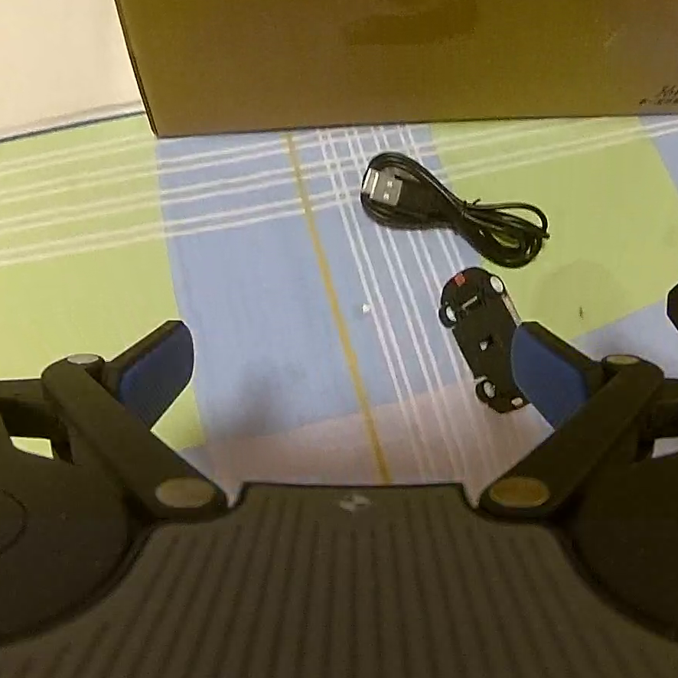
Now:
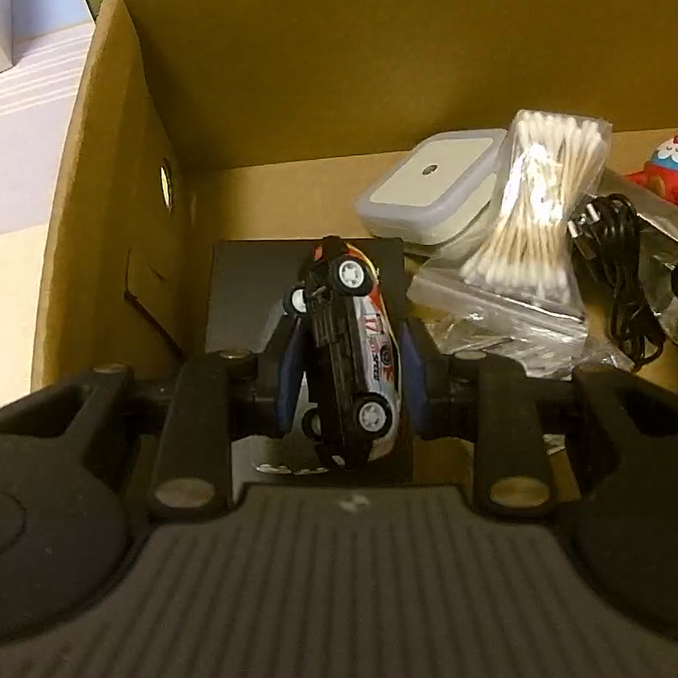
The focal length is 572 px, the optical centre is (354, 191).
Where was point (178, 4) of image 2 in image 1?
out of view
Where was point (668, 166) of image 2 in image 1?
out of view
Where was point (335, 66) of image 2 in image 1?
out of view
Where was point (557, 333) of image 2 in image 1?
out of view
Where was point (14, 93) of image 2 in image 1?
out of view
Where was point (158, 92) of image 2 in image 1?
out of view
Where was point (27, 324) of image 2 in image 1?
out of view
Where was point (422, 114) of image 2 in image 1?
out of view
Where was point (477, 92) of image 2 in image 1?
out of view
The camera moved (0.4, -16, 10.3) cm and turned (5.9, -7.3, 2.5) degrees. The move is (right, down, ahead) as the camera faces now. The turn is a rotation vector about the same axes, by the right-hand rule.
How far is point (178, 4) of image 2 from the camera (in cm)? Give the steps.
In image 1: out of view, so can't triangulate
Estimated depth ≈ 20.6 cm
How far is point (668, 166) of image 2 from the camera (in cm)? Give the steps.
In image 1: out of view, so can't triangulate
Estimated depth ≈ 26.2 cm
